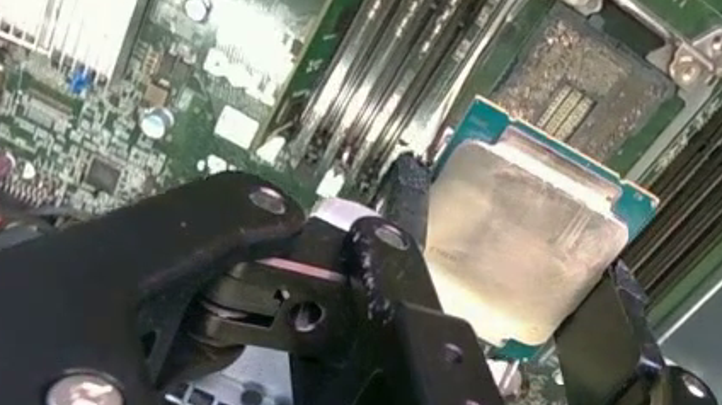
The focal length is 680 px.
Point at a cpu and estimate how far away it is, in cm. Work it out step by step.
Position in the image: (525, 242)
Opposite edges: (432, 185), (593, 286)
Apparent span = √((593 - 432)² + (286 - 185)²) = 190 px
True span ≈ 4.2 cm
Depth = focal length × true span / apparent span = 680 × 4.2 / 190 = 15.0 cm
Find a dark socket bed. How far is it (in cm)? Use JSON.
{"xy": [584, 70], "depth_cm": 22.1}
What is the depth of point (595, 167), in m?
0.138
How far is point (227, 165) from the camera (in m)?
0.249
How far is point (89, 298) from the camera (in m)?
0.071
